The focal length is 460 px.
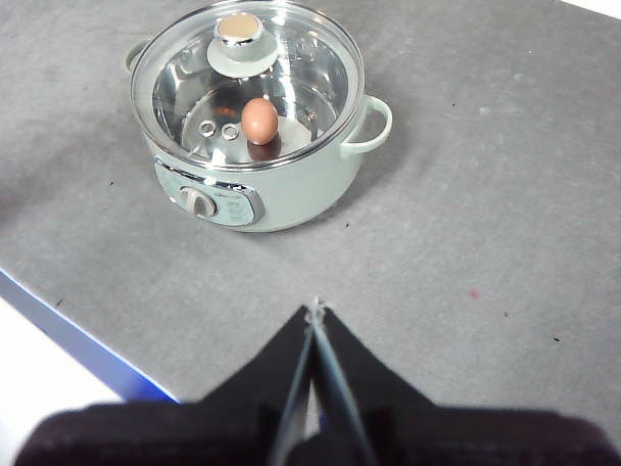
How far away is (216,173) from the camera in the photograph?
426mm

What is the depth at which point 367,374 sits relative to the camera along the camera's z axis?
0.090 meters

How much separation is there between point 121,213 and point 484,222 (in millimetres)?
429

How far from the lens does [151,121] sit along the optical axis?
0.466 m

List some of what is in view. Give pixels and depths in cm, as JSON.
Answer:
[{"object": "lid", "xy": [301, 68], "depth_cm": 52.7}, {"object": "pot", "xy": [291, 192], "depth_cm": 45.7}, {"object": "egg", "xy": [260, 121], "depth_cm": 49.9}]

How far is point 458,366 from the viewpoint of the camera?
0.456 meters

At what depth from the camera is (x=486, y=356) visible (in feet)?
1.506

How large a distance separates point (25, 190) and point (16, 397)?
251mm

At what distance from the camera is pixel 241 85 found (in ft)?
1.800

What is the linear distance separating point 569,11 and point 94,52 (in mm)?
718

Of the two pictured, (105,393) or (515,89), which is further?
(515,89)

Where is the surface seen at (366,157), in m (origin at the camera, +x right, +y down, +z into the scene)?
(0.071, -0.095, 0.581)

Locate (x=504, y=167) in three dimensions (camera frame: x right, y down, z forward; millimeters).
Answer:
(238, -81, 563)

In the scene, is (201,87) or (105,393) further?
(201,87)

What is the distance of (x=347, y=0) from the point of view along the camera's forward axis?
2.380 feet

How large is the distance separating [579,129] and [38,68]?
754 mm

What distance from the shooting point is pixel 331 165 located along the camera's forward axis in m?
0.457

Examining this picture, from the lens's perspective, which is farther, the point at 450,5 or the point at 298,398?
the point at 450,5
